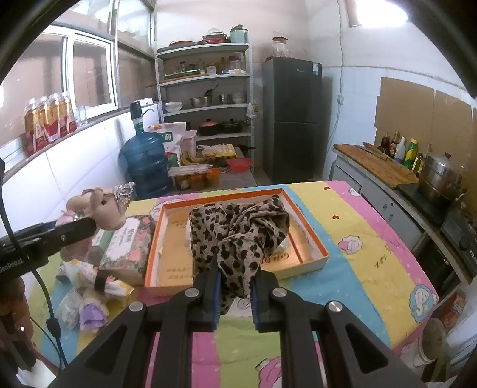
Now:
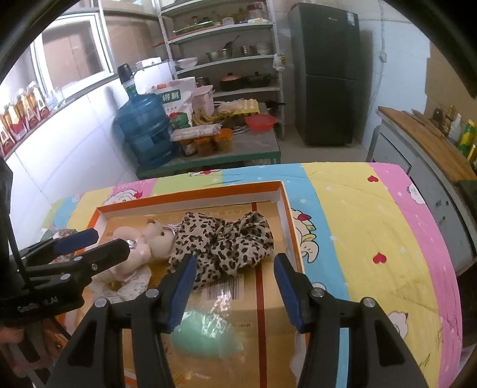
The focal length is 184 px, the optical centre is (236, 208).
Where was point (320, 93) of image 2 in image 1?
[286, 137]
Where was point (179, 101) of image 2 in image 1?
[171, 142]
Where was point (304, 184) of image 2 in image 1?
[290, 192]
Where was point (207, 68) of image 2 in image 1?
[189, 113]
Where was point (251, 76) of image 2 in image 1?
[226, 122]
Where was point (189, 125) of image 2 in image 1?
[178, 165]
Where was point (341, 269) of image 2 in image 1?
[317, 221]
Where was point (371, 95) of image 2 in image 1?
[329, 134]
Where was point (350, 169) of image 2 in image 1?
[313, 184]
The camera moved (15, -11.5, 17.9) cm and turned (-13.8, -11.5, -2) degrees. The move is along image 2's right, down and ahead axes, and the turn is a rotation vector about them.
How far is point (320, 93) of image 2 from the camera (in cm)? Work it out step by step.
In image 1: (286, 137)
Lens distortion: too large to triangulate
Estimated depth ≈ 128.3 cm
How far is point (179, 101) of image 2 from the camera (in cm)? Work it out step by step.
In image 1: (171, 142)
Lens distortion: too large to triangulate
Estimated depth ≈ 102.0 cm
